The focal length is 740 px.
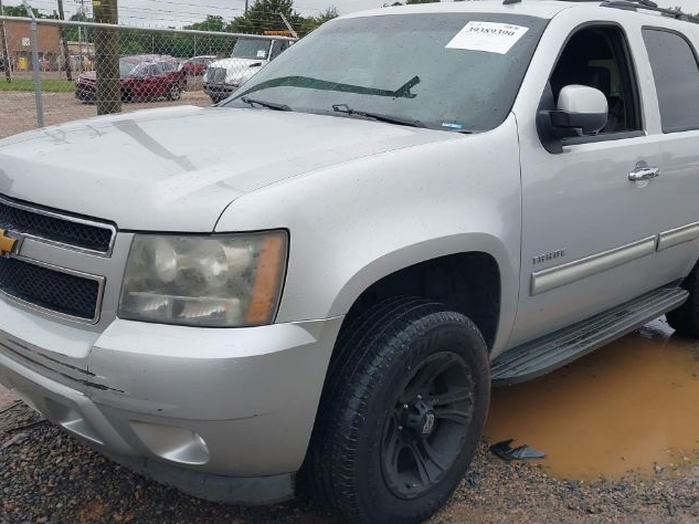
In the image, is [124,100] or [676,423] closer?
[676,423]

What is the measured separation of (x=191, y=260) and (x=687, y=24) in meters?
3.47

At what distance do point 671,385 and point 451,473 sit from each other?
6.53ft

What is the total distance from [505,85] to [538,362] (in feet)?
3.76

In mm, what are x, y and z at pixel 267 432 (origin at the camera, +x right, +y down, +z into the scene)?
(-233, 488, 2106)

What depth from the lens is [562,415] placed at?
368cm

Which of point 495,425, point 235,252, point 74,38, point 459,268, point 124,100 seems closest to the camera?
point 235,252

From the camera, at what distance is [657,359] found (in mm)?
4459

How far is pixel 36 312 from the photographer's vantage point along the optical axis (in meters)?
2.31

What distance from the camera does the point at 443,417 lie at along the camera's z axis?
268 cm

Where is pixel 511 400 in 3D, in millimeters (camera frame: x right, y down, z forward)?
(844, 721, 3825)

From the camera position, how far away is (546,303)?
120 inches

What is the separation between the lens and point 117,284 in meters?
2.08

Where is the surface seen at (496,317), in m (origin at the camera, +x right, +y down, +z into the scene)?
(0.57, 0.22, 2.84)

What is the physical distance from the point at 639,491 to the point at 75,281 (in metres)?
2.31

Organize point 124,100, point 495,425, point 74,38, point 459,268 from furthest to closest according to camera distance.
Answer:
point 124,100, point 74,38, point 495,425, point 459,268

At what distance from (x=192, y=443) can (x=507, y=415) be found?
6.50 feet

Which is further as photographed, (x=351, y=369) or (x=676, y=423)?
(x=676, y=423)

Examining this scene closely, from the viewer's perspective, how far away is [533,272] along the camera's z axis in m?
2.90

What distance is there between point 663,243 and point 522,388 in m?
1.04

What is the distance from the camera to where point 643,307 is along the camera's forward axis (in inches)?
152

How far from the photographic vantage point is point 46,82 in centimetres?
936

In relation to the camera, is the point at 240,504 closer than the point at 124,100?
Yes
